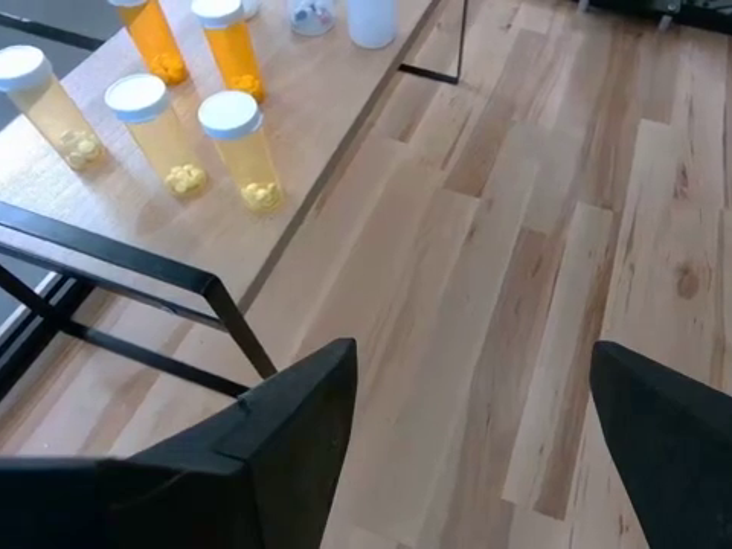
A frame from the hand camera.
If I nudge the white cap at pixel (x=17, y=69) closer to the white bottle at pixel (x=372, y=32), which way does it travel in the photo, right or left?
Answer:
right
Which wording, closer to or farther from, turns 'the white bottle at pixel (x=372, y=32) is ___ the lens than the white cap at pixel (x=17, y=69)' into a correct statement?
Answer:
farther from
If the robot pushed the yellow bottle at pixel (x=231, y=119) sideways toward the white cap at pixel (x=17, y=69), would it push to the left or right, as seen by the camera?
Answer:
left
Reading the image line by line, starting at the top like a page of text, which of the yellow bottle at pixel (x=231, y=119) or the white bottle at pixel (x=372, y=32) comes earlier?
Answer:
the white bottle
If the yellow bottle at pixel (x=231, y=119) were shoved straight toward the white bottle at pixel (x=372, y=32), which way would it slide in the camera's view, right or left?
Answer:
right
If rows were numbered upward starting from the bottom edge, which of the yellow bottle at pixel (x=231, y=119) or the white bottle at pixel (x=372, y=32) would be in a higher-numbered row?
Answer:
the white bottle
